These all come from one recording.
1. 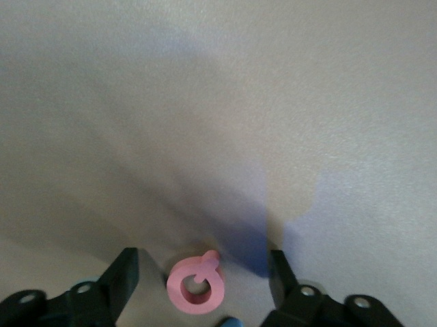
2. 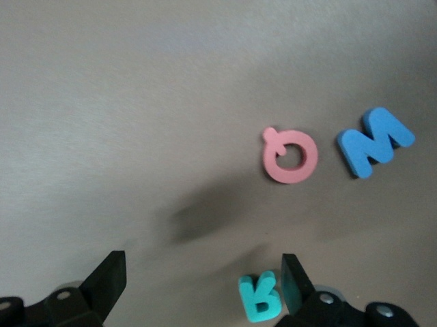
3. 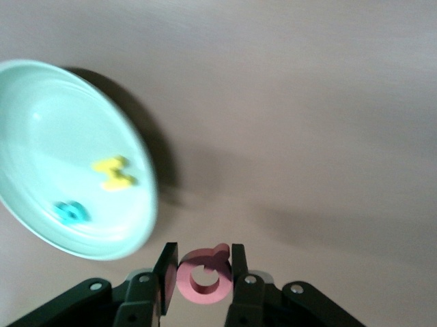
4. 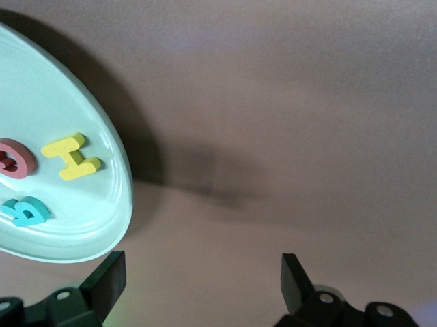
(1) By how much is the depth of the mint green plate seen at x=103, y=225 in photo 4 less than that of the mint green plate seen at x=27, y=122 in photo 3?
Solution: 39 mm
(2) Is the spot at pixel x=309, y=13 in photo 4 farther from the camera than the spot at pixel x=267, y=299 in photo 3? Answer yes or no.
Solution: yes
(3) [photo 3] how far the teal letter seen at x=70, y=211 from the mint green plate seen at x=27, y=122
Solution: 101 mm
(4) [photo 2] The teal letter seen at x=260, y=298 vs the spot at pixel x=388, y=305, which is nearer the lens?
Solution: the spot at pixel x=388, y=305
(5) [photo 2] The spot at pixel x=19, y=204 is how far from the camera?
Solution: 176 mm
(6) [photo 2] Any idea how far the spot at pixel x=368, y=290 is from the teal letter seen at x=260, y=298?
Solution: 78 mm
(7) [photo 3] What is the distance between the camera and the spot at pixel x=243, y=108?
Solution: 202 mm
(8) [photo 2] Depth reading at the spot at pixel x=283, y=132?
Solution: 154 mm
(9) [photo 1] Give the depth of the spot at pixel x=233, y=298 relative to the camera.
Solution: 155 mm
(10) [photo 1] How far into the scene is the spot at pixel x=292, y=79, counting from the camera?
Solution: 130 mm
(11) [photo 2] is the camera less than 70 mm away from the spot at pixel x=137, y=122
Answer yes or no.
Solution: no
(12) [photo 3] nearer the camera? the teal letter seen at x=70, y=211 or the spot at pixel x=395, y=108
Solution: the spot at pixel x=395, y=108
